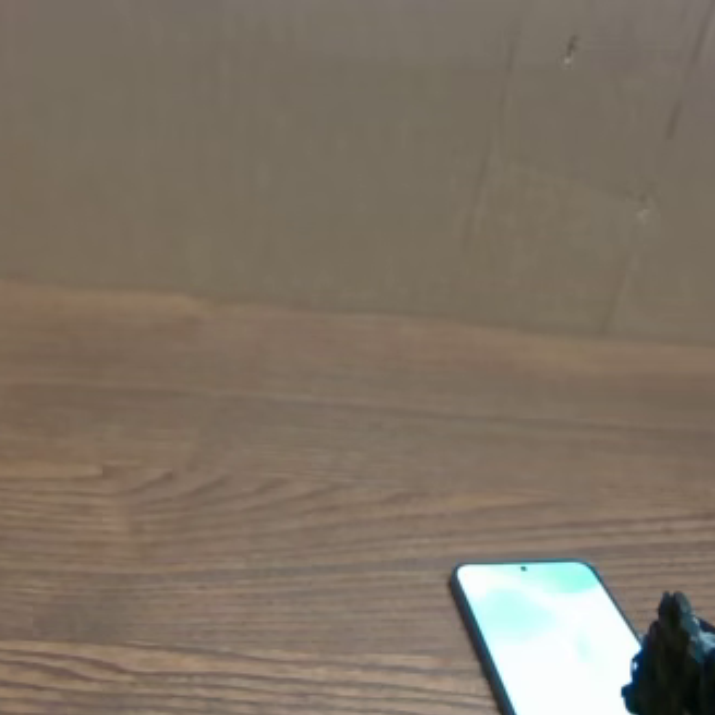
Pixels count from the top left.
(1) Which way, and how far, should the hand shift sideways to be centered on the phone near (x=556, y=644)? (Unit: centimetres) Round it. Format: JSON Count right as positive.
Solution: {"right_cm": 11}
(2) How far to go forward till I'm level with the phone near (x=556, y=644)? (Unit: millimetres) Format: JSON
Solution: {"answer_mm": 162}
